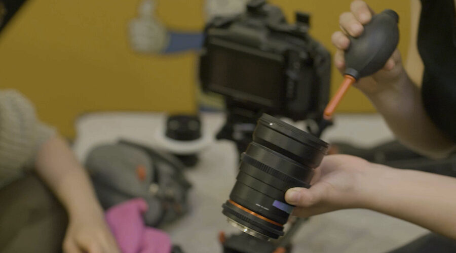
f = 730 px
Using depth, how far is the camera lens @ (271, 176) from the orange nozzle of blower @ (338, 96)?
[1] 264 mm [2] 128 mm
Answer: [2] 128 mm
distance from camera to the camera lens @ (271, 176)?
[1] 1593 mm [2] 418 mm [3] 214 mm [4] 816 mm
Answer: [4] 816 mm
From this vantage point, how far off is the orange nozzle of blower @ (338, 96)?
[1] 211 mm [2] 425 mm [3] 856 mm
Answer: [3] 856 mm
